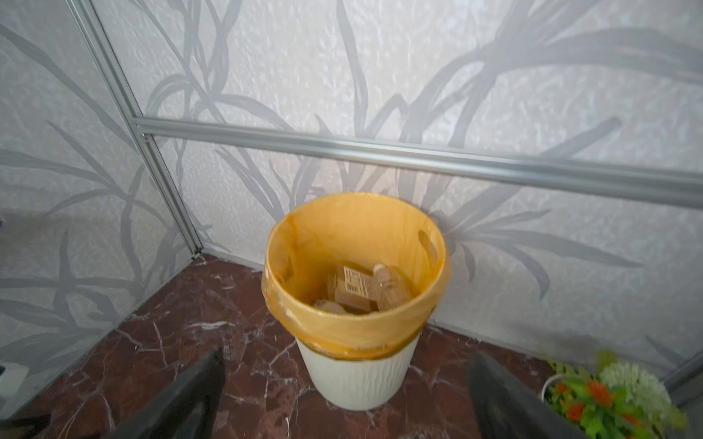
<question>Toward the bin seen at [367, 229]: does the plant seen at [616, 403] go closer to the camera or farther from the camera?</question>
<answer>Farther.</answer>
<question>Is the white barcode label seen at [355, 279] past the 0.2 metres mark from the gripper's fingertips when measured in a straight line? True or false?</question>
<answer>True.</answer>
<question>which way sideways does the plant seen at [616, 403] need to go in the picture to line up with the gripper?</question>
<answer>Left.</answer>
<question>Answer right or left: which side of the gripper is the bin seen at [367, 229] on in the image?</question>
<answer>Right.</answer>
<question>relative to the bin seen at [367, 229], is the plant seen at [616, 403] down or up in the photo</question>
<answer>Down.</answer>
